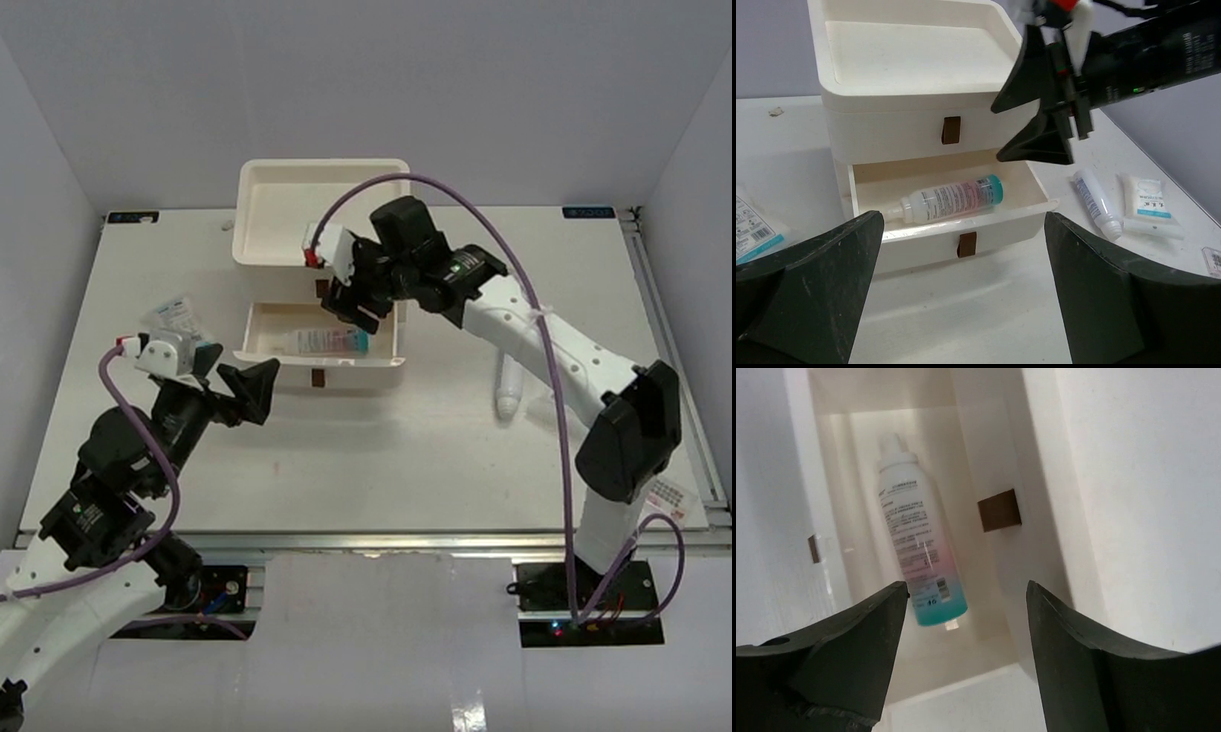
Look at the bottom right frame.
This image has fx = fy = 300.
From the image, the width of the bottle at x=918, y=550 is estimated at 4.7 cm.
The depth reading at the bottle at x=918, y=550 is 23.8 cm.
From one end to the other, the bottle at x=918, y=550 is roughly 18.3 cm.
